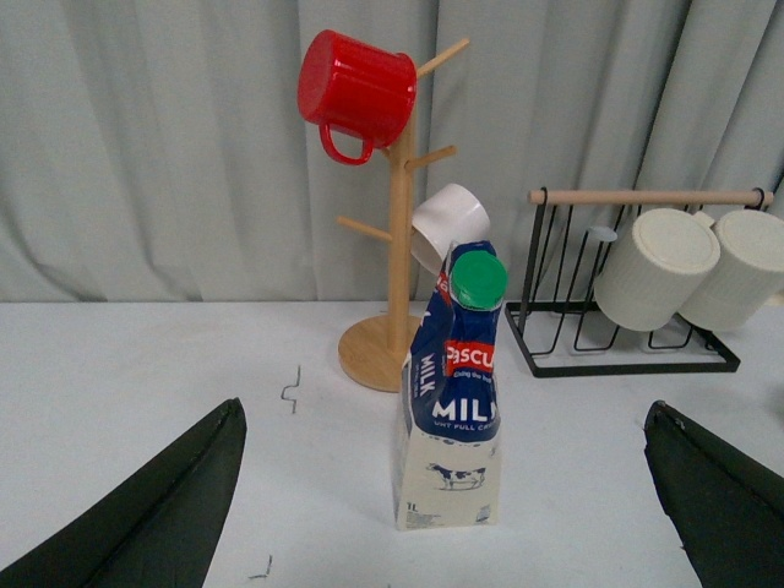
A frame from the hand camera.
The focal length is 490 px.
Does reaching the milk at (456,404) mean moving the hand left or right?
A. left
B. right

B. right

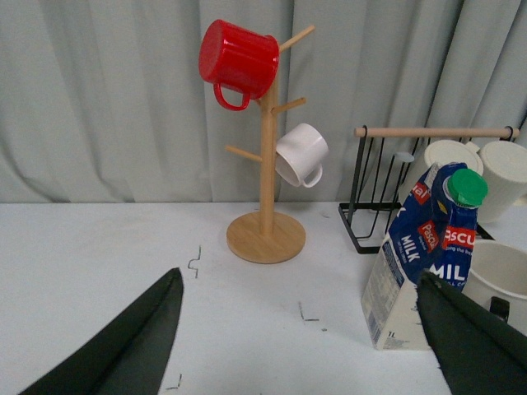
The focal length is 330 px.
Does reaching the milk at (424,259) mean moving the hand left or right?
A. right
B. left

A. right

